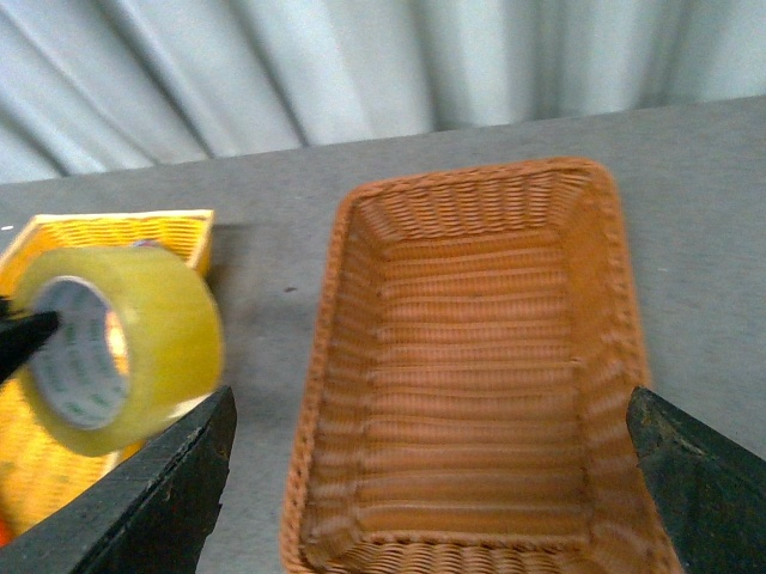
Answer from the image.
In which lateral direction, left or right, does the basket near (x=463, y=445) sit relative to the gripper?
Right
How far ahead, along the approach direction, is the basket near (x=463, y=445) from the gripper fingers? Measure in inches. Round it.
Roughly 7 in
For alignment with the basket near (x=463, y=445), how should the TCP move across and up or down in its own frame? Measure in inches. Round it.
Right 2 in and down 9 in
